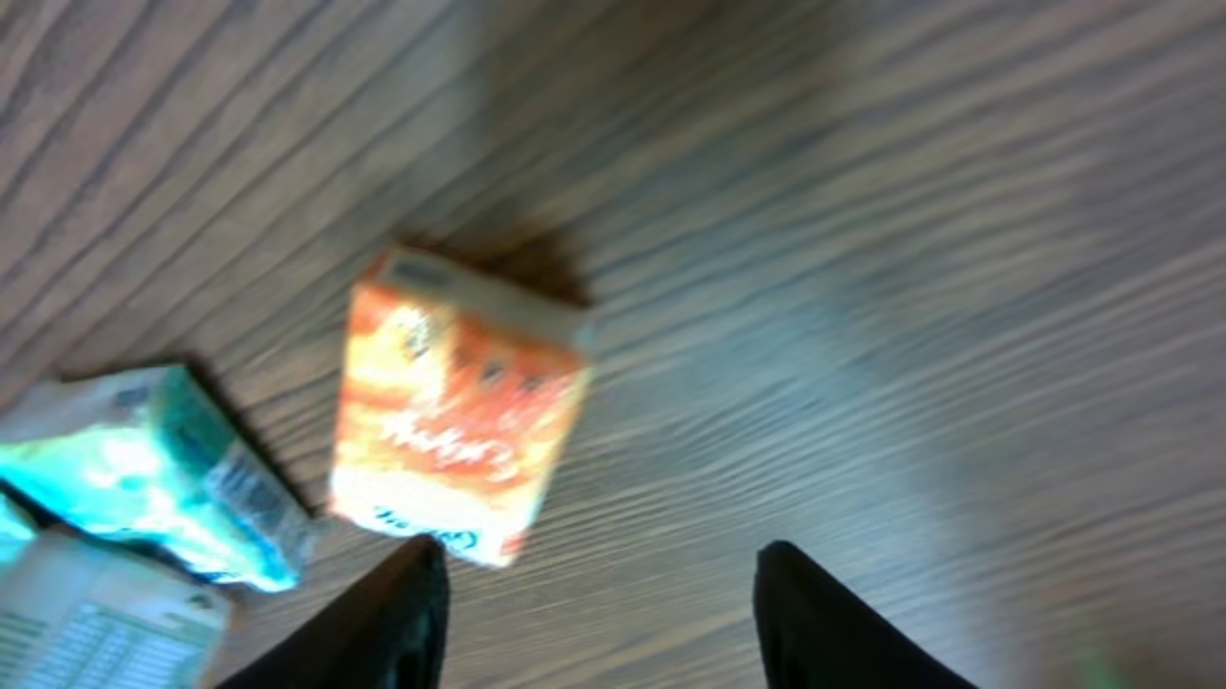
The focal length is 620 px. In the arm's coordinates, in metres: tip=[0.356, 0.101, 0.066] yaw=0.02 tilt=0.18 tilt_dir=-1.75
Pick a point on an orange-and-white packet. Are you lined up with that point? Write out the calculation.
Orange-and-white packet: at (466, 360)
Where the gripper would land: (619, 315)
Offset right in the picture ≈ -0.028 m
Offset up in the picture ≈ 0.011 m (as if seen from straight overhead; perspective puts the point's pixel below the landing spot)
Picture right, in the arm's axes = (cos(yaw), sin(yaw)) = (cos(0.02), sin(0.02)) = (1.000, 0.020)
Picture up, in the arm's axes = (-sin(yaw), cos(yaw)) = (-0.020, 1.000)
Move = offset right · picture right + offset up · picture up = -0.028 · (1.000, 0.020) + 0.011 · (-0.020, 1.000) = (-0.028, 0.010) m
Goal = tip + move = (0.356, 0.101) + (-0.028, 0.010) = (0.328, 0.111) m
Distance to move = √((-0.028)² + 0.010²) = 0.030 m
Lined up (within 0.02 m)? 0.030 ≥ 0.02, so no
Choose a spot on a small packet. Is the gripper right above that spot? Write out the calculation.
Small packet: at (125, 452)
Where the gripper would land: (619, 315)
Offset right in the picture ≈ -0.121 m
Offset up in the picture ≈ -0.027 m
Picture right, in the arm's axes = (cos(yaw), sin(yaw)) = (cos(0.02), sin(0.02)) = (1.000, 0.020)
Picture up, in the arm's axes = (-sin(yaw), cos(yaw)) = (-0.020, 1.000)
Move = offset right · picture right + offset up · picture up = -0.121 · (1.000, 0.020) + (-0.027) · (-0.020, 1.000) = (-0.120, -0.029) m
Goal = tip + move = (0.356, 0.101) + (-0.120, -0.029) = (0.236, 0.072) m
Distance to move = √((-0.120)² + (-0.029)²) = 0.123 m
Lined up (within 0.02 m)? 0.123 ≥ 0.02, so no
